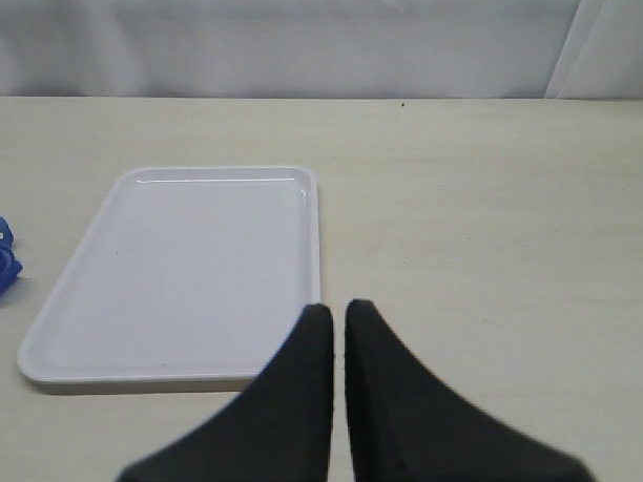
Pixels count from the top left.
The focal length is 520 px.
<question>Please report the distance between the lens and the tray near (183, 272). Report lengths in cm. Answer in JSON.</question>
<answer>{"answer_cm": 42.5}</answer>
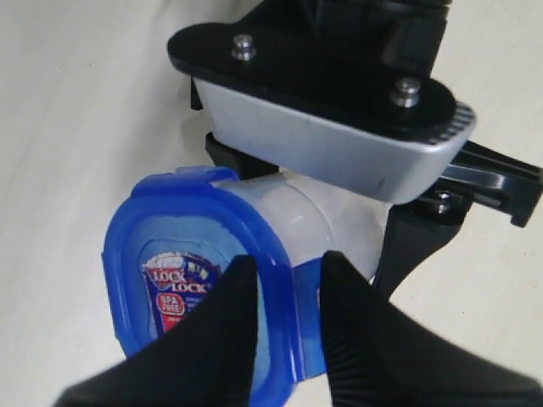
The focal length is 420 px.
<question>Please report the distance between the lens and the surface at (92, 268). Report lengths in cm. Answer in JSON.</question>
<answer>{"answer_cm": 25.2}</answer>
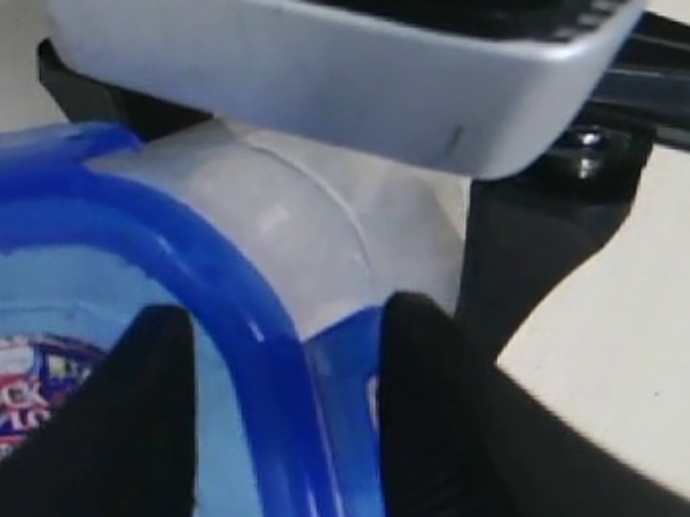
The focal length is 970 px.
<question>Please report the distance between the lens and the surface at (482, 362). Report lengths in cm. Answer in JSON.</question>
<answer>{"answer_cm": 10.1}</answer>
